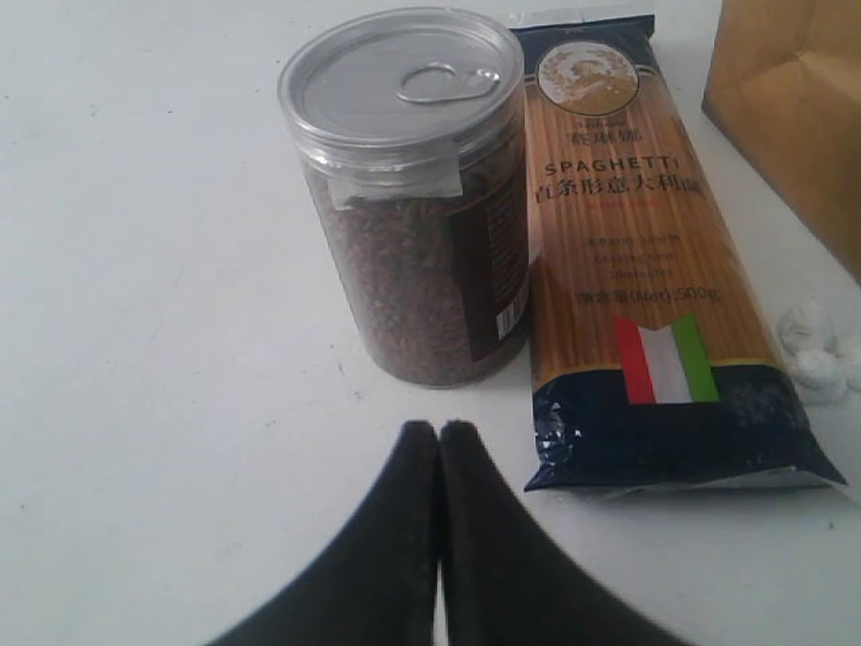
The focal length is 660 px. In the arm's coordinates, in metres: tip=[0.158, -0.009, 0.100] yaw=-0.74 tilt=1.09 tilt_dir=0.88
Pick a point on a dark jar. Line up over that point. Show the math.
Dark jar: at (410, 229)
Where the gripper would land: (465, 642)
Gap right in the image ≈ -0.009 m
Gap up in the image ≈ 0.092 m
Image right, in the arm's axes = (cos(yaw), sin(yaw)) = (cos(-0.74), sin(-0.74)) = (0.738, -0.674)
Image up, in the arm's axes = (-sin(yaw), cos(yaw)) = (0.674, 0.738)
Move = gap right × image right + gap up × image up = -0.009 × (0.738, -0.674) + 0.092 × (0.674, 0.738) = (0.055, 0.074) m
New position = tip + move = (0.158, -0.009) + (0.055, 0.074) = (0.213, 0.065) m
Distance to move = √(0.055² + 0.074²) = 0.092 m
Lined up before moving (within 0.02 m)? 0.092 ≥ 0.02, so no
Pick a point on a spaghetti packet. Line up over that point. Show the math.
Spaghetti packet: at (634, 242)
Where the gripper would land: (465, 642)
Gap right in the image ≈ 0.073 m
Gap up in the image ≈ 0.136 m
Image right, in the arm's axes = (cos(yaw), sin(yaw)) = (cos(-0.74), sin(-0.74)) = (0.738, -0.674)
Image up, in the arm's axes = (-sin(yaw), cos(yaw)) = (0.674, 0.738)
Move = gap right × image right + gap up × image up = 0.073 × (0.738, -0.674) + 0.136 × (0.674, 0.738) = (0.146, 0.051) m
New position = tip + move = (0.158, -0.009) + (0.146, 0.051) = (0.304, 0.042) m
Distance to move = √(0.146² + 0.051²) = 0.155 m
Lined up before moving (within 0.02 m)? 0.155 ≥ 0.02, so no
